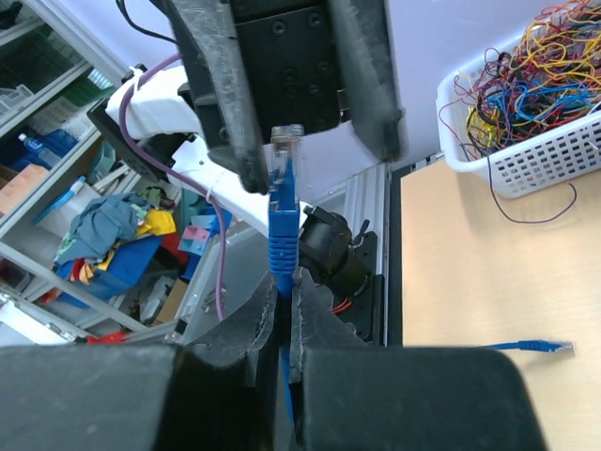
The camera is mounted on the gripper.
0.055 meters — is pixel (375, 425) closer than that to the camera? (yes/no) Yes.
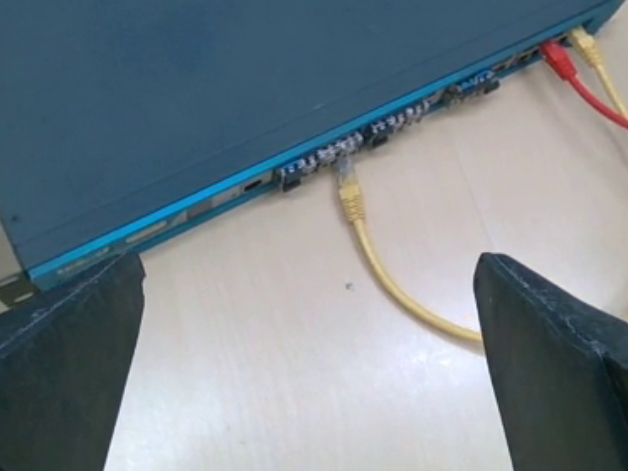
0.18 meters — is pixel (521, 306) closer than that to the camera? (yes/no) Yes.
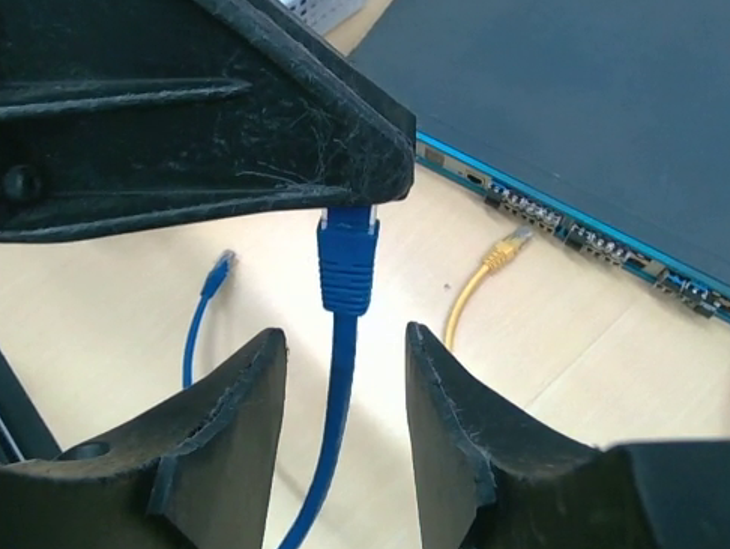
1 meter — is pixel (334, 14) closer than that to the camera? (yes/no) Yes.
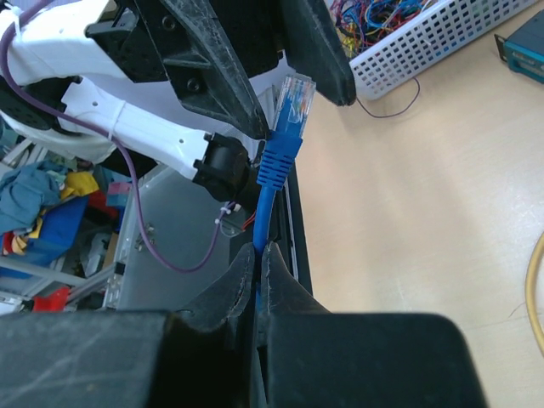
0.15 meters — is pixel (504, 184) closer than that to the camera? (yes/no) No.
